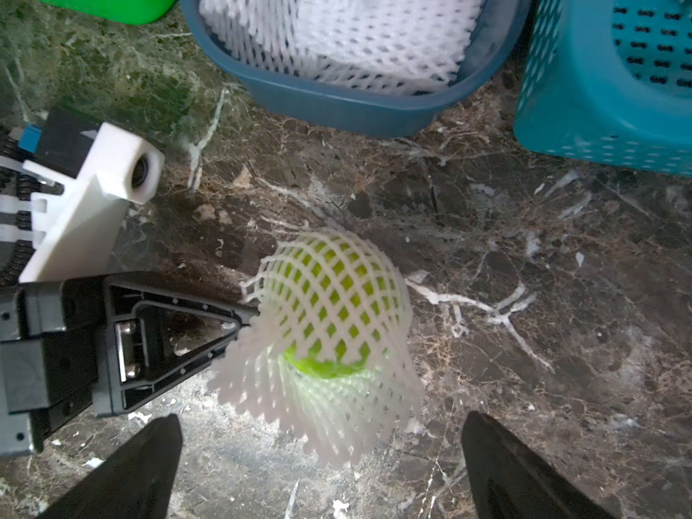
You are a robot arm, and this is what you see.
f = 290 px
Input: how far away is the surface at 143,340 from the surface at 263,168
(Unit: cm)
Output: 12.6 cm.
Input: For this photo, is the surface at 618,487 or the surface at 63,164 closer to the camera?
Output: The surface at 63,164.
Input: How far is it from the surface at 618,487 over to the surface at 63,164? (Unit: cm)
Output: 37.1 cm.
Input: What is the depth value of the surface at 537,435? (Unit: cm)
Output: 20.5 cm.
